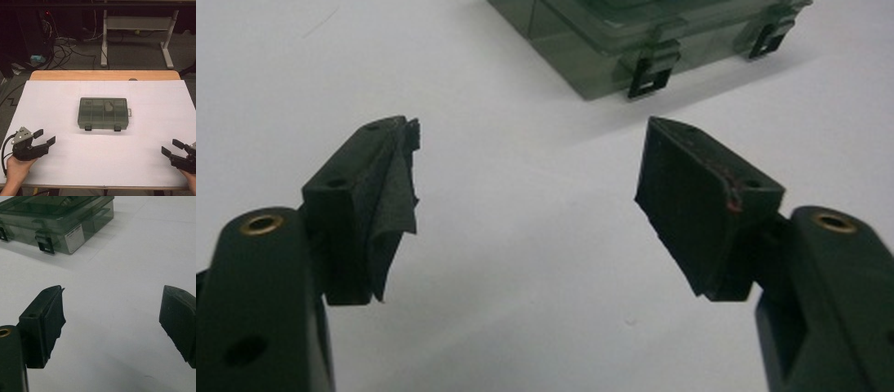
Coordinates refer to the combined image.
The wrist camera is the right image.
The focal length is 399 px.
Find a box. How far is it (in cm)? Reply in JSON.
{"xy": [658, 13], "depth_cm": 20.2}
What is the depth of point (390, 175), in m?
0.094
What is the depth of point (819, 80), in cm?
27.8
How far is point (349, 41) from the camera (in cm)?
22.9
